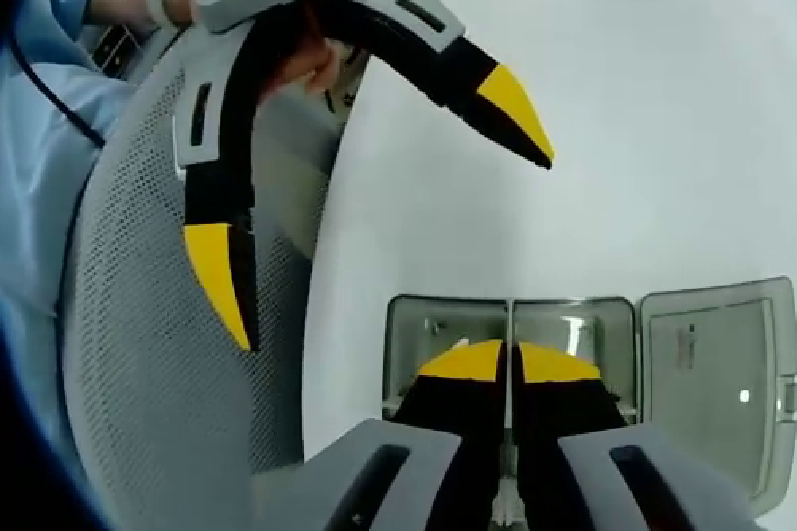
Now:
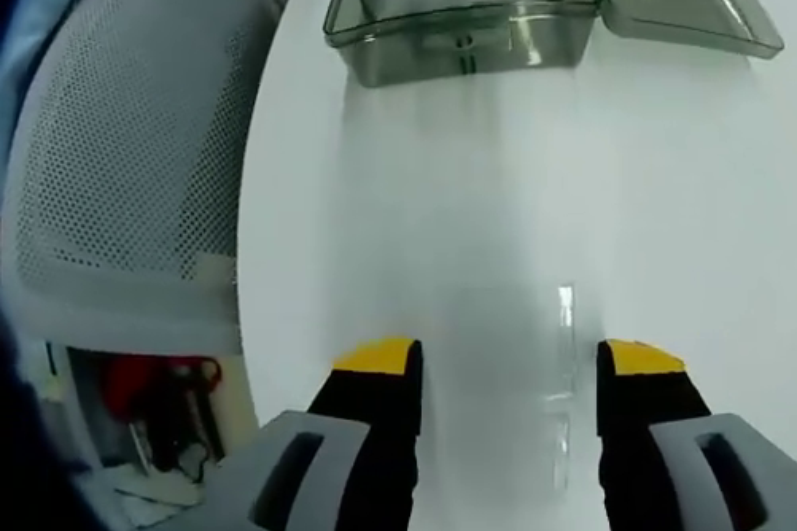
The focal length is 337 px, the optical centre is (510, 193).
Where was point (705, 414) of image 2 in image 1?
on the gripper
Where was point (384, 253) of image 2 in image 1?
out of view
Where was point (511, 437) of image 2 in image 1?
out of view
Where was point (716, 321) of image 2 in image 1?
out of view
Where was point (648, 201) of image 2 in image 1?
out of view
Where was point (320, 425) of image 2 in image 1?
on the gripper
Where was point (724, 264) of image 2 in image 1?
out of view
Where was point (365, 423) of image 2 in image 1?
on the gripper
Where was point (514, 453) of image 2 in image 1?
out of view
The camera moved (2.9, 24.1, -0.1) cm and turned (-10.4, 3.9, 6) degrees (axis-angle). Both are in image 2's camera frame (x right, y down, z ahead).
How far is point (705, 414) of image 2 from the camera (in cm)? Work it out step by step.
Same point in image 1: it moves with the camera, so can't triangulate
Estimated depth ≈ 5.4 cm
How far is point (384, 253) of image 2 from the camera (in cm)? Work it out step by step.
Same point in image 1: out of view, so can't triangulate
Estimated depth ≈ 13.5 cm
